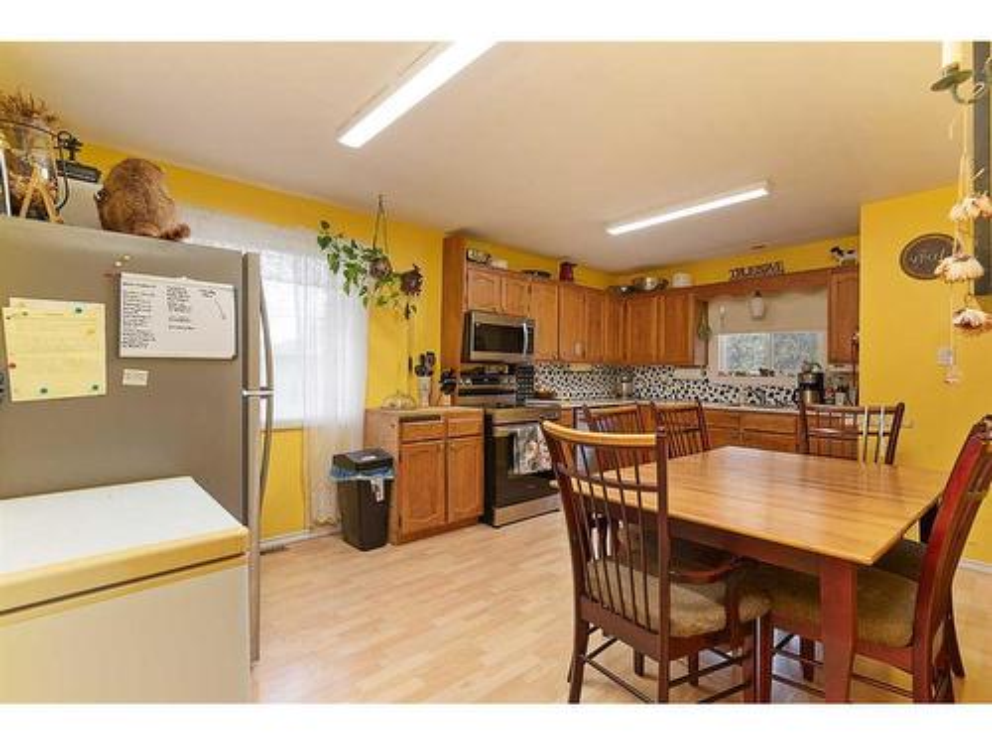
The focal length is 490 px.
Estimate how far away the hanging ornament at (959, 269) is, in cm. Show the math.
Opposite edges: (934, 274), (982, 267)
Physical span ≈ 12.9 cm
Apparent span = sqrt((982 - 934)^2 + (274 - 267)^2) = 49 px
Depth = focal length * physical span / apparent span = 490 * 12.9 / 49 = 129.0 cm
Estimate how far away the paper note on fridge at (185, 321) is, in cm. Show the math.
Opposite edges: (118, 316), (237, 316)
Physical span ≈ 35.8 cm
Apparent span = 237 - 118 = 119 px
Depth = focal length * physical span / apparent span = 490 * 35.8 / 119 = 147.4 cm
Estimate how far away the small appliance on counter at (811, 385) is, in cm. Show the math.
Opposite edges: (811, 362), (811, 403)
Physical span ≈ 36.7 cm
Apparent span = 403 - 362 = 41 px
Depth = focal length * physical span / apparent span = 490 * 36.7 / 41 = 438.6 cm
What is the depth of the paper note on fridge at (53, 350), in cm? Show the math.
Opposite edges: (5, 350), (107, 350)
Physical span ≈ 26.3 cm
Apparent span = 107 - 5 = 102 px
Depth = focal length * physical span / apparent span = 490 * 26.3 / 102 = 126.3 cm
